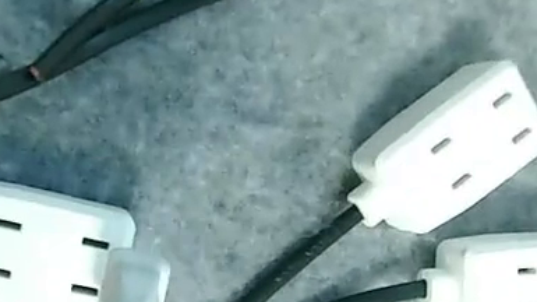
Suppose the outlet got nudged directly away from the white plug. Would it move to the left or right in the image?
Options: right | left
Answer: left
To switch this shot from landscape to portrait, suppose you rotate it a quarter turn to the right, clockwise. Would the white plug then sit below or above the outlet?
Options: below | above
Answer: below
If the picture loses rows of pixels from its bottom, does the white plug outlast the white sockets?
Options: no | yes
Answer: no
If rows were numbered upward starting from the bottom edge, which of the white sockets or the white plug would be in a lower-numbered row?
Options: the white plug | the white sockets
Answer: the white plug
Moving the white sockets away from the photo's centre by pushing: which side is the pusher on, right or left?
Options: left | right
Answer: left
